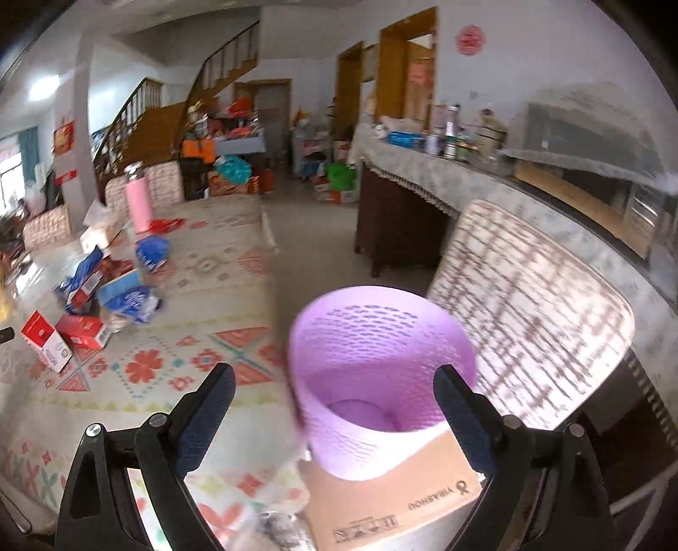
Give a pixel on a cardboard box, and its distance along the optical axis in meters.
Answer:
[394, 496], 0.321 meters

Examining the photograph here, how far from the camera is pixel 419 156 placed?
39.61 inches

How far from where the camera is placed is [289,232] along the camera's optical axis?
230.0 cm

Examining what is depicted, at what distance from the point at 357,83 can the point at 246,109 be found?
151.4 centimetres

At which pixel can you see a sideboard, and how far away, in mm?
[424,182], 1019 mm

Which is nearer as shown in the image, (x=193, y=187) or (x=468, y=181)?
(x=468, y=181)

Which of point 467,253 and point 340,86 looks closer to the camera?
point 467,253

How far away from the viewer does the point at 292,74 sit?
3490 millimetres

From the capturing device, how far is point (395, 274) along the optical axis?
181.5cm

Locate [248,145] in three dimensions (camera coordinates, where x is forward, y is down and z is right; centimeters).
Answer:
(255.8, -171.8, -99.8)

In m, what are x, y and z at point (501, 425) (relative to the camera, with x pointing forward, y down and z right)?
(0.062, 0.041, 0.052)

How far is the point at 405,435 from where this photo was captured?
18.3 centimetres

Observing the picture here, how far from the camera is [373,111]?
7.294 ft

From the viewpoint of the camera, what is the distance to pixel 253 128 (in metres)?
2.59

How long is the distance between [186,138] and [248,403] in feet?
10.06

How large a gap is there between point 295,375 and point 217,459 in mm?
108

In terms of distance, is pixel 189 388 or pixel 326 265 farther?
pixel 326 265

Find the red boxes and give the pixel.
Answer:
(84, 331)

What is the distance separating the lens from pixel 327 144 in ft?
11.85

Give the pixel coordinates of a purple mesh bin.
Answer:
(377, 382)

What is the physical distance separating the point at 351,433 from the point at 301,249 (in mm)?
1921
